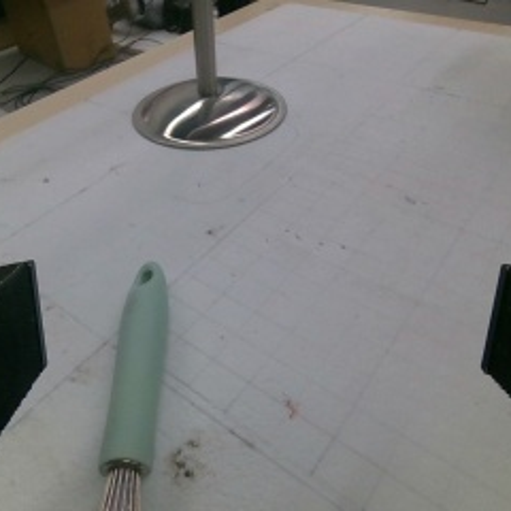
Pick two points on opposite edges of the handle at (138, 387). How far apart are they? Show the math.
Real size ≈ 2.3 cm
Edge pixels: (113, 384), (161, 390)
Apparent size = √((161 − 113)² + (390 − 384)²) = 48 px
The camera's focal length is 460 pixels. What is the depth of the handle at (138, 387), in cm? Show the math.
Depth = focal length × real size / apparent size = 460 × 2.3 / 48 = 22.0 cm
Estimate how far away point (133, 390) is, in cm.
21.0
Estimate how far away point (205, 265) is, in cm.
29.8
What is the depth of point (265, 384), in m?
0.233
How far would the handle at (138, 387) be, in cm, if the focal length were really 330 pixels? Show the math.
Depth = focal length × real size / apparent size = 330 × 2.3 / 48 = 15.8 cm
